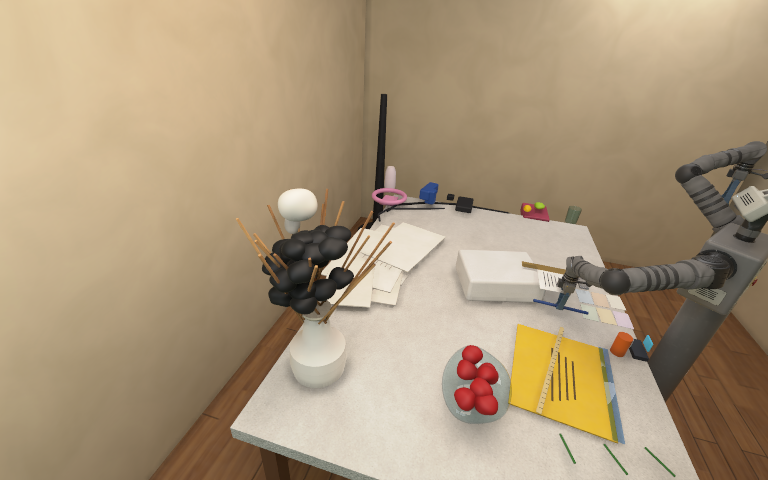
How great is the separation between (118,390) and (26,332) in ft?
1.62

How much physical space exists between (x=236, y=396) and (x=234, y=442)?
0.29 meters

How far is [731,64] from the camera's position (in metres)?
2.72

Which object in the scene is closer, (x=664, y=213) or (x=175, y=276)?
(x=175, y=276)

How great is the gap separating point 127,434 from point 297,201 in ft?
4.38

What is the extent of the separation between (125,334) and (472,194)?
10.446ft

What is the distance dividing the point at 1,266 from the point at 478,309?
1819mm

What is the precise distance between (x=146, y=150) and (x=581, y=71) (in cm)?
323.8

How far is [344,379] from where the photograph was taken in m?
1.44

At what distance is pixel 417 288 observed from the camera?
6.514ft

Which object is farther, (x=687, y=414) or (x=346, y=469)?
(x=687, y=414)

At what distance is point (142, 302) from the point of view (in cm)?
150.5

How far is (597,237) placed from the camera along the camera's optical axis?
3623mm

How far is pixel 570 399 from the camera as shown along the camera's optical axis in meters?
1.41

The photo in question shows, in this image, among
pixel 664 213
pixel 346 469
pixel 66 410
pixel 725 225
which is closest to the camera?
pixel 346 469

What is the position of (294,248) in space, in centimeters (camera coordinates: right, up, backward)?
(-27.6, -2.6, -109.8)

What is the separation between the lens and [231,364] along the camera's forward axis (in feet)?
7.33

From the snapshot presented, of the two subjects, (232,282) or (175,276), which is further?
(232,282)

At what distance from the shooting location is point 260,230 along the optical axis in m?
2.27

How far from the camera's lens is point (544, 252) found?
7.874 feet

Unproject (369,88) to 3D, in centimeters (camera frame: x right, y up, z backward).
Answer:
(-14.5, 151.5, -356.2)

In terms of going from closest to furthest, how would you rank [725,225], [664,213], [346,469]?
[346,469] < [725,225] < [664,213]

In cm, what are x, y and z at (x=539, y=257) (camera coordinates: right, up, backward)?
(102.2, -11.5, -234.1)
